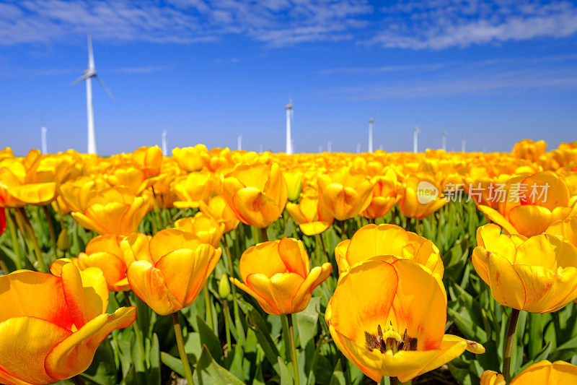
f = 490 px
1. Which one is farther, camera-wise: the orange-edged tulip located at <392, 319> or the green leaf located at <209, 338>?
the green leaf
2. From the camera, how far is the tulip petal located at <85, 344>? Use millimetres.
275 mm
3. farther from camera: the spot at <560, 331> than the flower center located at <389, 340>?
yes
4. What is the Euclidean distance between the flower center located at <389, 340> and the orange-edged tulip located at <392, 319>? Use millimetres.
15 mm
5. Find the depth of the spot at <272, 175>. Use millimetres.
491 mm
6. Of the spot at <162, 285> and the spot at <414, 209>, which lies nearer to the camera?
the spot at <162, 285>
7. Estimate, in the real 3D scene, the distance from the green leaf located at <209, 338> to the spot at <414, 209>. Use millimetres.
315 mm
